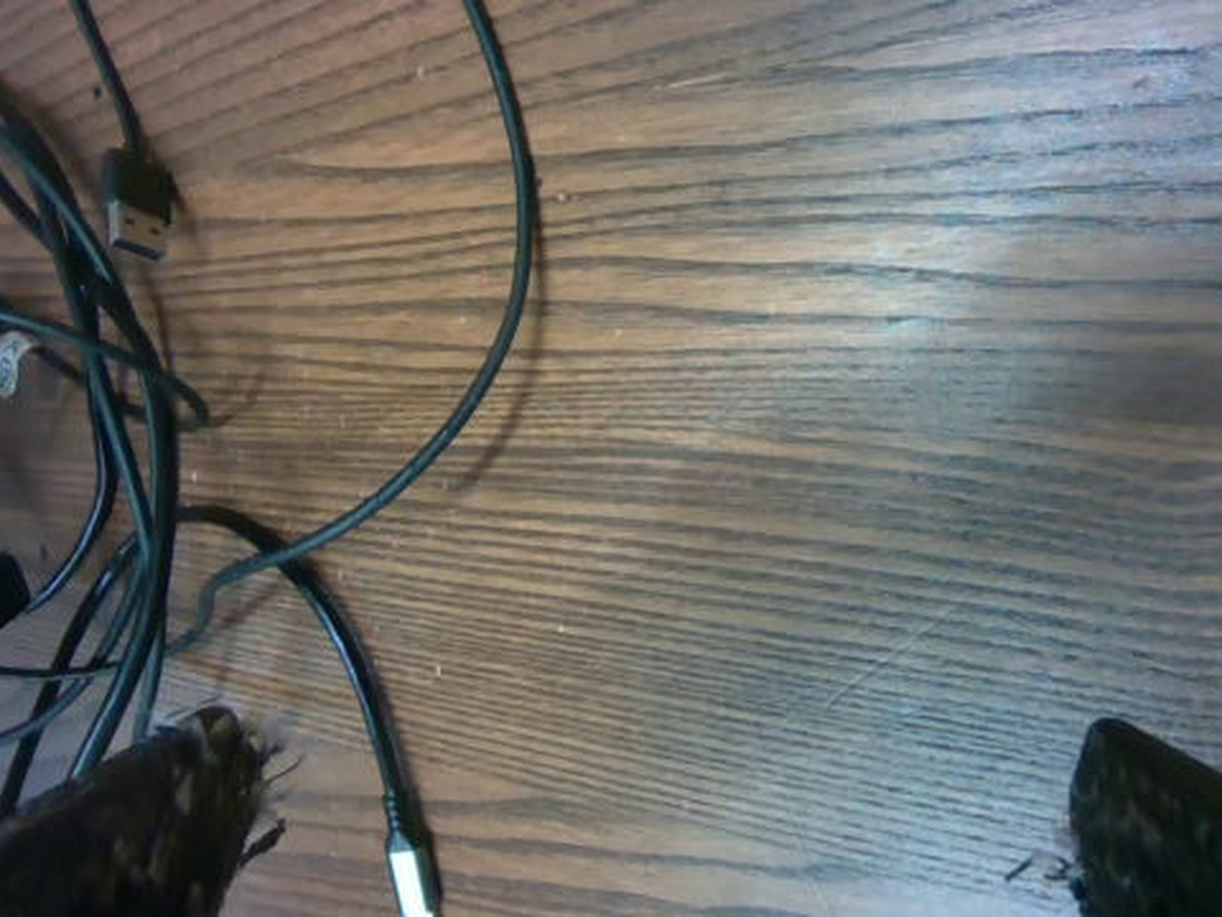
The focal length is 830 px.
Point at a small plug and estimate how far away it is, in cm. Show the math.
Location: (138, 187)
Endpoints: (137, 154), (137, 253)
Size in the image = 253 - 154 = 99 px
Physical size ≈ 2.7 cm
Distance from the camera = focal length * physical size / size in the image = 830 * 2.7 / 99 = 22.6 cm
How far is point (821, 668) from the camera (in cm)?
17.2
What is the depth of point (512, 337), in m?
0.185
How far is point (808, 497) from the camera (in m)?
0.166
